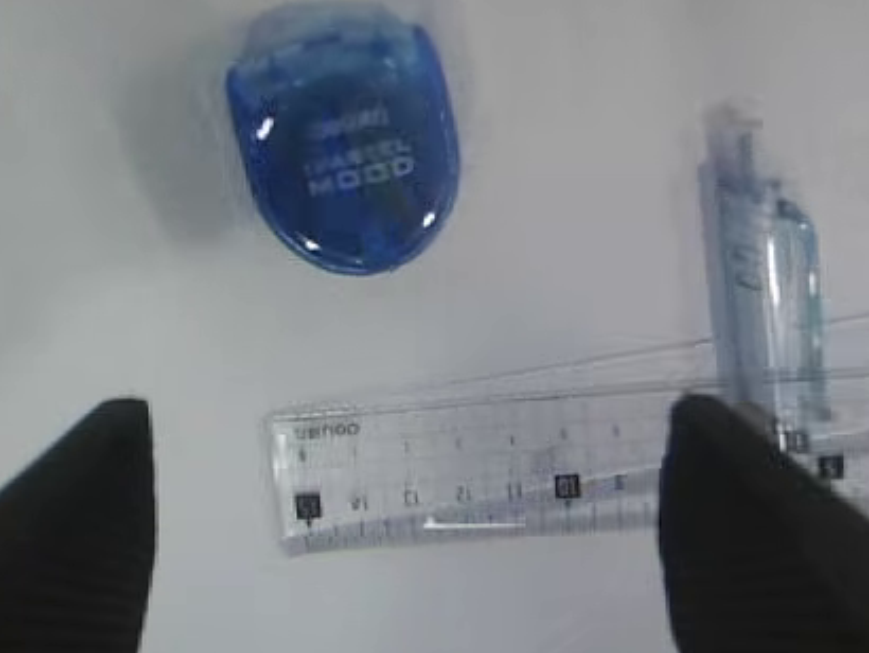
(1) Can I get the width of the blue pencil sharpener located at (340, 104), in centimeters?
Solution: roughly 3.5 centimeters
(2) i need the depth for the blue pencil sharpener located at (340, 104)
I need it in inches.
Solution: It's roughly 6.6 inches from the lens.
